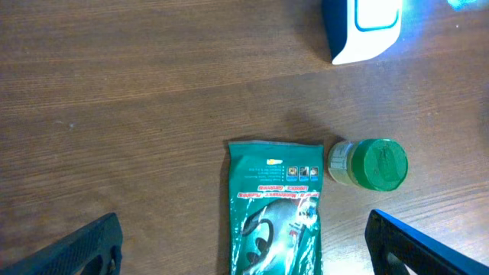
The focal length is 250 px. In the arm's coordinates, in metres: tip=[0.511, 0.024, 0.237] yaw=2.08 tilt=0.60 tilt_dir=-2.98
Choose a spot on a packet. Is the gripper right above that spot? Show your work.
Packet: pixel (276, 168)
Going straight down, the gripper lands at: (203, 180)
Offset right in the picture ≈ 0.096 m
Offset up in the picture ≈ 0.016 m
Picture right, in the arm's axes = (cos(yaw), sin(yaw)) = (cos(2.08), sin(2.08)) = (-0.487, 0.873)
Picture up, in the arm's axes = (-sin(yaw), cos(yaw)) = (-0.873, -0.487)
Move = offset right × picture right + offset up × picture up = 0.096 × (-0.487, 0.873) + 0.016 × (-0.873, -0.487) = (-0.061, 0.076) m
Target = tip + move = (0.511, 0.024) + (-0.061, 0.076) = (0.450, 0.100) m
Distance to move = √((-0.061)² + 0.076²) = 0.097 m
Lined up (within 0.02 m)? 0.097 ≥ 0.02, so no
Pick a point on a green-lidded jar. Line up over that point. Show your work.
Green-lidded jar: pixel (367, 163)
Going straight down, the gripper lands at: (203, 180)
Offset right in the picture ≈ 0.190 m
Offset up in the picture ≈ 0.024 m
Picture right, in the arm's axes = (cos(yaw), sin(yaw)) = (cos(2.08), sin(2.08)) = (-0.487, 0.873)
Picture up, in the arm's axes = (-sin(yaw), cos(yaw)) = (-0.873, -0.487)
Move = offset right × picture right + offset up × picture up = 0.190 × (-0.487, 0.873) + 0.024 × (-0.873, -0.487) = (-0.113, 0.154) m
Target = tip + move = (0.511, 0.024) + (-0.113, 0.154) = (0.398, 0.178) m
Distance to move = √((-0.113)² + 0.154²) = 0.191 m
Lined up to begin with (within 0.02 m)? 0.191 ≥ 0.02, so no
